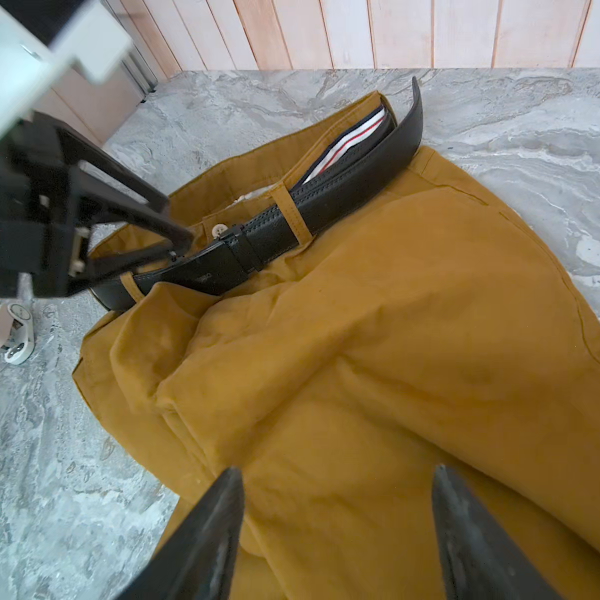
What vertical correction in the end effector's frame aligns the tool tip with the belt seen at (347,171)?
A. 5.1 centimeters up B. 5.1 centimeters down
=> A. 5.1 centimeters up
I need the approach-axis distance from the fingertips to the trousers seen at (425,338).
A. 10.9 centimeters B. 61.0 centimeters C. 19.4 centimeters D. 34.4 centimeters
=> A. 10.9 centimeters
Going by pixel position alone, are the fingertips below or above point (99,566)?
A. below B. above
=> B. above
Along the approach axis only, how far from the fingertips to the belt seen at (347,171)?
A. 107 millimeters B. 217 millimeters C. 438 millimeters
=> B. 217 millimeters
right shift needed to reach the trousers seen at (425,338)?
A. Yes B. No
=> A. Yes
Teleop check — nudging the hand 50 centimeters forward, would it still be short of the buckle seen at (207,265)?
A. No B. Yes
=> A. No
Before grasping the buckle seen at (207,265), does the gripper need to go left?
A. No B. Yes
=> B. Yes
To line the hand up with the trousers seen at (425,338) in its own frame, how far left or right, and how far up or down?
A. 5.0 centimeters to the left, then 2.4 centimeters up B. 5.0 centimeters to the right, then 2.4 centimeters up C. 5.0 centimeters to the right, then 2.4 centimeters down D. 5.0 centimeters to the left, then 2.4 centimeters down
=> C. 5.0 centimeters to the right, then 2.4 centimeters down
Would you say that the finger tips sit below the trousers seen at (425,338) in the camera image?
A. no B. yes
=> B. yes
